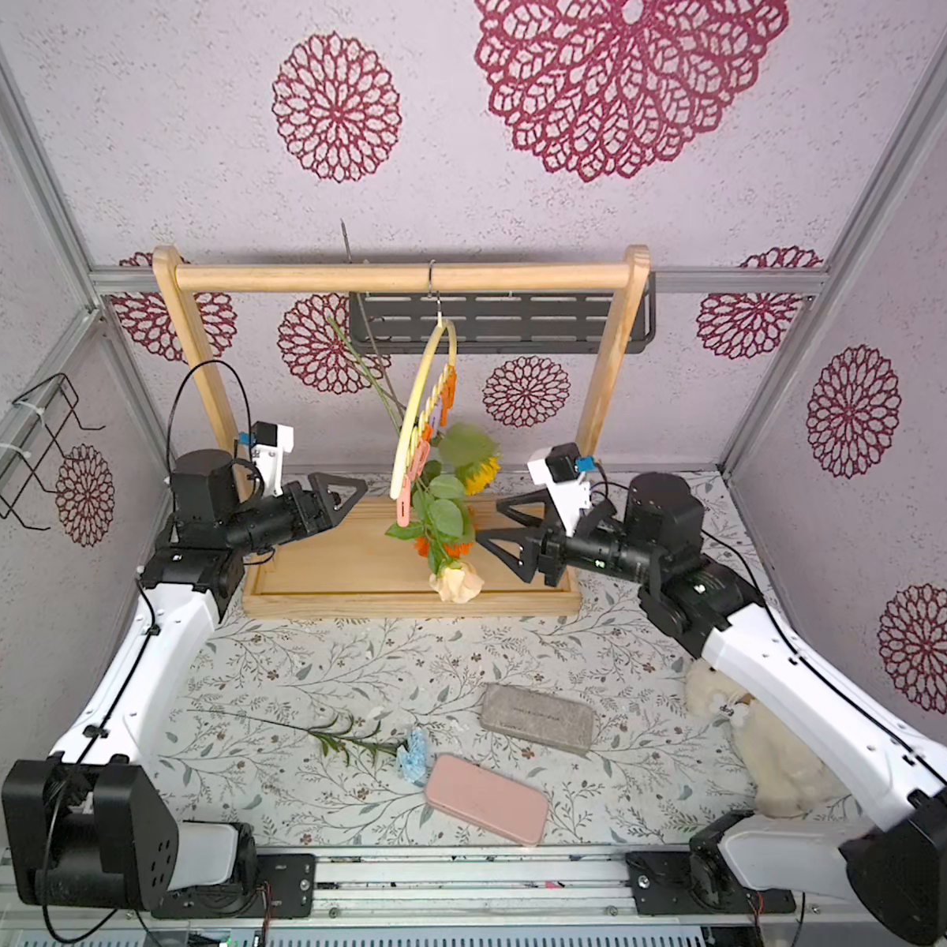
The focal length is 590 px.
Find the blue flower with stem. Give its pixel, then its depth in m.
(413, 746), 0.822 m
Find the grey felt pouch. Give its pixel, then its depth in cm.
(551, 720), 86.7 cm
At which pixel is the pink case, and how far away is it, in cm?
(493, 802), 80.7 cm
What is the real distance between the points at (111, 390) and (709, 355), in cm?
109.1
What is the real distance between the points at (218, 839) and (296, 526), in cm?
34.7
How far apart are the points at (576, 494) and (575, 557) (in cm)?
7.1
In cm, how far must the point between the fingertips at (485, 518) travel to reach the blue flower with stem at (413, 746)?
35.5
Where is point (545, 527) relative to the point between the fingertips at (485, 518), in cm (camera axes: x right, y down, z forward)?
5.6, 1.0, -7.1
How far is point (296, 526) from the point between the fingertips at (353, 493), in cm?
10.2
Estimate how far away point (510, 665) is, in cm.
96.0
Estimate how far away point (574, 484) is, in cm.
59.1
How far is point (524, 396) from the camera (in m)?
1.160
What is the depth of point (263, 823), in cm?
80.8
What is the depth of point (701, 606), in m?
0.532
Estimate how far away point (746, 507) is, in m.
1.239
